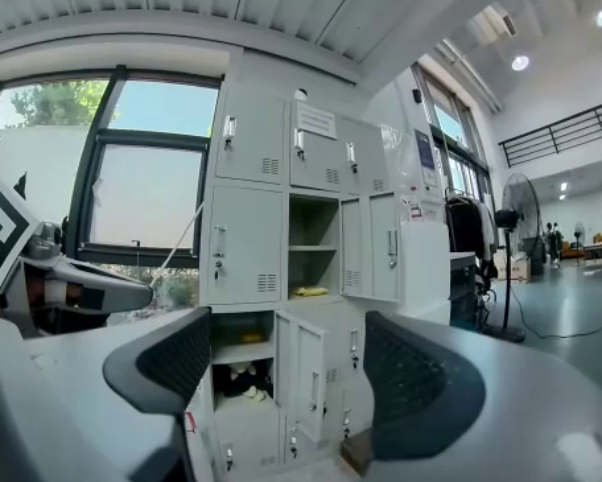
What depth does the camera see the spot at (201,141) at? 123.8 centimeters
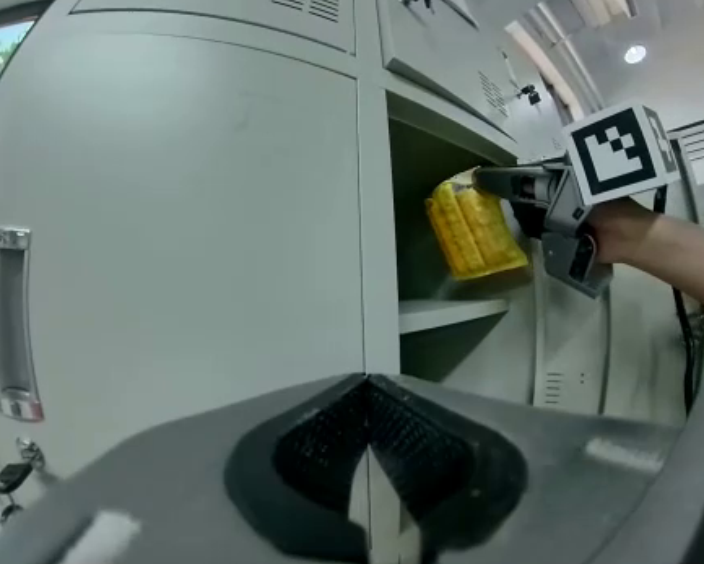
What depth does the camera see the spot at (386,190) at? 17.6 centimeters
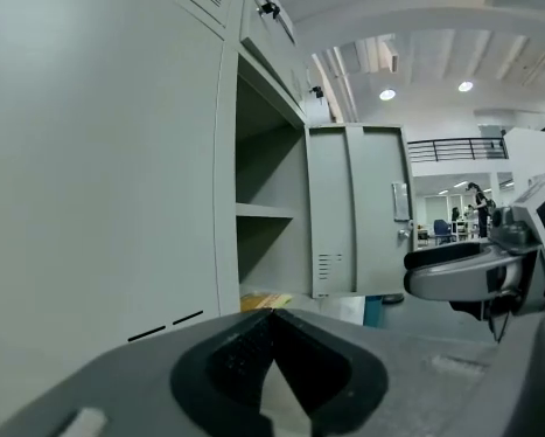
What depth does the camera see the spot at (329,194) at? 39.8 centimeters
